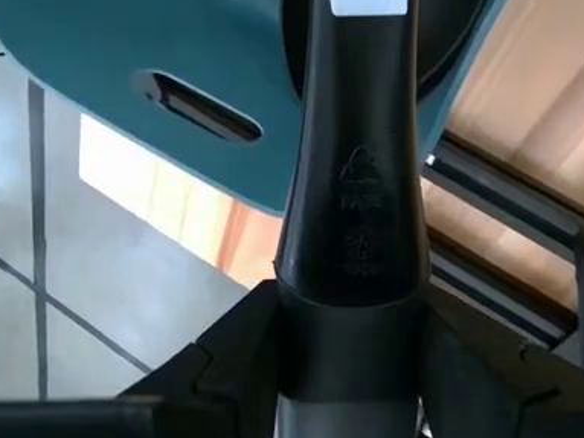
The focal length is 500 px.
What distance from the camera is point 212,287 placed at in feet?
5.88

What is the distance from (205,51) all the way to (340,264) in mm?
174

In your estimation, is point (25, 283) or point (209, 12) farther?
point (25, 283)

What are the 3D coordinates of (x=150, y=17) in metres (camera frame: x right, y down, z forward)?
(-0.065, -0.092, 0.226)

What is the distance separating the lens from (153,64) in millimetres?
211

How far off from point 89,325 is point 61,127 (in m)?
1.06

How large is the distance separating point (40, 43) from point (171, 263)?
66.78 inches

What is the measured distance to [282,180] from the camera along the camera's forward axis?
0.580ft

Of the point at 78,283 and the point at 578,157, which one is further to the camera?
the point at 78,283

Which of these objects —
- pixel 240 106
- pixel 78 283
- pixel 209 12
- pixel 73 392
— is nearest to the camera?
pixel 240 106

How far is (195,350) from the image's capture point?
0.07m

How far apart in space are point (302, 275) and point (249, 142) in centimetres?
11.7

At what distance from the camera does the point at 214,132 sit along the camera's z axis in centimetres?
19.3

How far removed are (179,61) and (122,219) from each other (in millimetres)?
1719

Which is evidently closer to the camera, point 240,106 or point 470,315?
point 470,315

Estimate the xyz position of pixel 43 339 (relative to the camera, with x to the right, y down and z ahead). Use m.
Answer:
(-1.346, 0.652, 2.685)

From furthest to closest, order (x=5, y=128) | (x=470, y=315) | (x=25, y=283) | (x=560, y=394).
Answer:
1. (x=25, y=283)
2. (x=5, y=128)
3. (x=470, y=315)
4. (x=560, y=394)

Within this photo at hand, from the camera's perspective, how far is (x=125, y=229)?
6.111ft

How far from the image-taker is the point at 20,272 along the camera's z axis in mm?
2422

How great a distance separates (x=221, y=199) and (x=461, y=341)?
11.04 inches

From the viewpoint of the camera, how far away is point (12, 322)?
107.78 inches

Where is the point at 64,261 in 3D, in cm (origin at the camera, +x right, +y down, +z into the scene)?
(-99.6, 18.7, 217.8)

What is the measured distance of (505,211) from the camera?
0.23m
